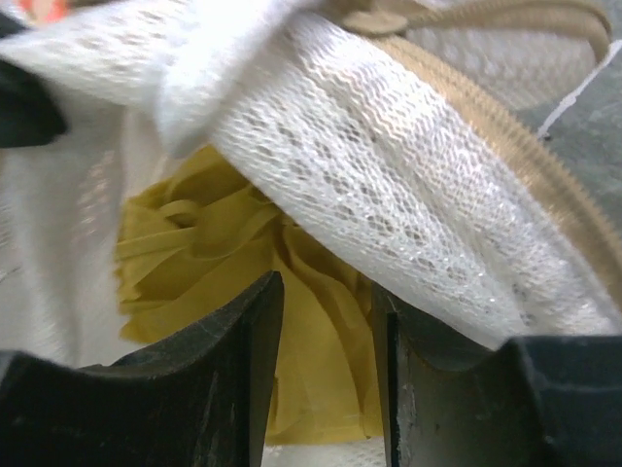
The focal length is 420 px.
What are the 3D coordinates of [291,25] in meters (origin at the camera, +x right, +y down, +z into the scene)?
(-0.003, -0.027, 0.055)

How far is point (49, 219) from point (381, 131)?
0.238ft

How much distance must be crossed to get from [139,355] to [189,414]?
0.022 m

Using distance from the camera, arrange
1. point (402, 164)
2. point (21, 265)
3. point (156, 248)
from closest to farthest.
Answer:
point (402, 164) → point (21, 265) → point (156, 248)

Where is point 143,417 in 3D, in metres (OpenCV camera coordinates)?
(-0.020, 0.022, 0.052)

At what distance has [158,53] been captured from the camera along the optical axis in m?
0.054

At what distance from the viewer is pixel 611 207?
209 mm

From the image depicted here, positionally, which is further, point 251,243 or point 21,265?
point 251,243

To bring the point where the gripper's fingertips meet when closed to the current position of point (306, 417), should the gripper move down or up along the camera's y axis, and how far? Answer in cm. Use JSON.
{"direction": "down", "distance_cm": 5.2}

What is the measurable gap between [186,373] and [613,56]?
0.278 metres

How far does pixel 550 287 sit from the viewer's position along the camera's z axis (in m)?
0.058

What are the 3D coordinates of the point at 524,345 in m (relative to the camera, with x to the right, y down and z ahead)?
(0.017, 0.009, 0.033)

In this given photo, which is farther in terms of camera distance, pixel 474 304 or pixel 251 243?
pixel 251 243

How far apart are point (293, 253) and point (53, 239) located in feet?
0.240

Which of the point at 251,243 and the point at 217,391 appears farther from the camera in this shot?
the point at 251,243

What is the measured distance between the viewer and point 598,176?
0.214 m

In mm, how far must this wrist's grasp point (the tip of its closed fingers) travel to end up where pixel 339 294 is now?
6

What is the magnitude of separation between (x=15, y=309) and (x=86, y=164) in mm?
39

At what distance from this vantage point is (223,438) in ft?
0.261

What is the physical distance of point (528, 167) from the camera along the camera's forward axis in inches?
2.22

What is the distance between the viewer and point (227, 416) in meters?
0.082

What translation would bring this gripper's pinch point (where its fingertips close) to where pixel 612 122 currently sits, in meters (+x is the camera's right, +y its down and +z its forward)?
(0.160, -0.079, 0.069)

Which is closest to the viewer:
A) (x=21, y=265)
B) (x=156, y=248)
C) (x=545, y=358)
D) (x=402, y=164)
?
(x=545, y=358)

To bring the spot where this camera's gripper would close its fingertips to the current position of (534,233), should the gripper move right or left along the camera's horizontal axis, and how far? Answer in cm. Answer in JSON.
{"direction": "right", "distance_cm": 2.5}

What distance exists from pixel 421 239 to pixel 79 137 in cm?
6.2

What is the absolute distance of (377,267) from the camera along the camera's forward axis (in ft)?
0.225

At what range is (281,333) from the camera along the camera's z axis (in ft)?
0.506
